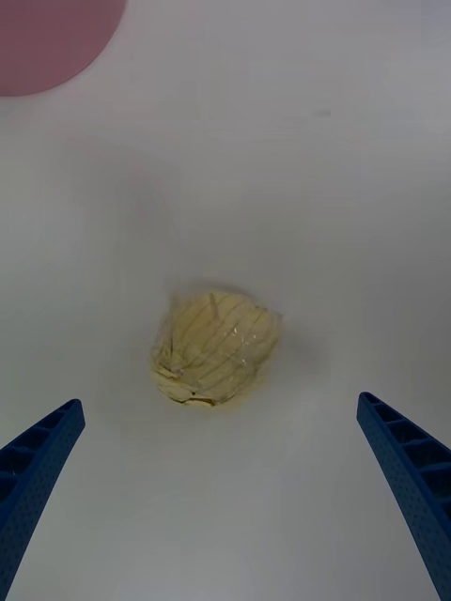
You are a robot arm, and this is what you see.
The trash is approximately 2.2 in in width.
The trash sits 6.8 in from the camera.
